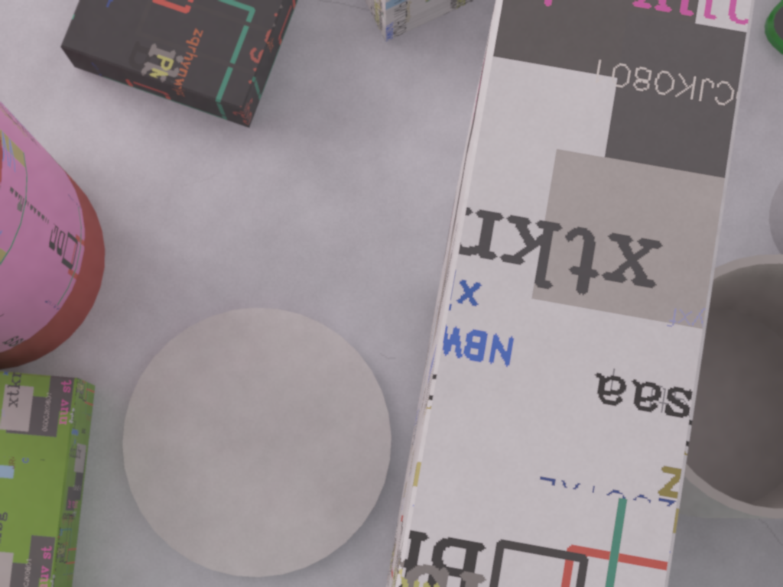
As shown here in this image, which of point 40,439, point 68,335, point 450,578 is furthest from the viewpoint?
point 68,335

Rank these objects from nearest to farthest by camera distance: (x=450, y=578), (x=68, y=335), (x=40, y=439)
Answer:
(x=450, y=578) < (x=40, y=439) < (x=68, y=335)

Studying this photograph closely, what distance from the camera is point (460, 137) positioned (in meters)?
0.58

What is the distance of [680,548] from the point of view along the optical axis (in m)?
0.56

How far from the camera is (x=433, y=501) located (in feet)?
0.96

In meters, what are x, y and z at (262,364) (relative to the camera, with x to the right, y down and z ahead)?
(-0.050, 0.027, 0.566)

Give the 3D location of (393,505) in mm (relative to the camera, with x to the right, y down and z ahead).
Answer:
(1, 81, 562)

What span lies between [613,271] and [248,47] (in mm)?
292

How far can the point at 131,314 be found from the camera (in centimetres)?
57.3

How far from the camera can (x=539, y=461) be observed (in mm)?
296

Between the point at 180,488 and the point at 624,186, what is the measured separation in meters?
0.30

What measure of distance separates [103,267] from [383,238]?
0.11 m

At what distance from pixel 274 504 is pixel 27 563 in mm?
93

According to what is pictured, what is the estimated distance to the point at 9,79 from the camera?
1.926 feet

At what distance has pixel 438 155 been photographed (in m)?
0.58

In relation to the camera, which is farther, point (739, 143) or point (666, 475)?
point (739, 143)

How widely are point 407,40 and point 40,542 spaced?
0.788ft

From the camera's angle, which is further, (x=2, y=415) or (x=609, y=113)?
(x=2, y=415)

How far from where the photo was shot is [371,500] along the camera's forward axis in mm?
558

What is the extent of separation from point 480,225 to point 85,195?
304 millimetres

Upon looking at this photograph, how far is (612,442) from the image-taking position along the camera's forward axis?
11.66 inches

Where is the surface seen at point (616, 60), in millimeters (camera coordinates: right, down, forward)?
(47, -49, 308)
